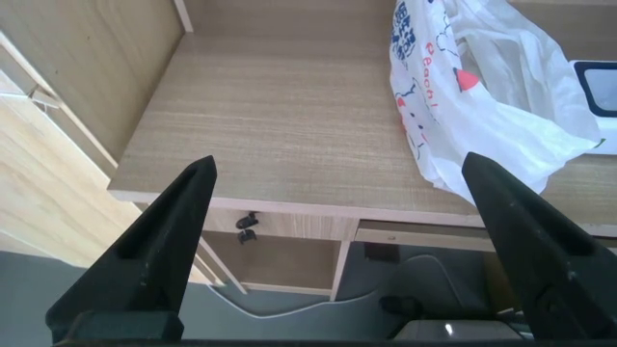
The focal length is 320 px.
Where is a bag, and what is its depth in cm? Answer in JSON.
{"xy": [483, 97], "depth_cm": 27.7}
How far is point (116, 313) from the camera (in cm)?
6.7
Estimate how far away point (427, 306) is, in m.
0.911
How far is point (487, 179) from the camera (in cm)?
10.8
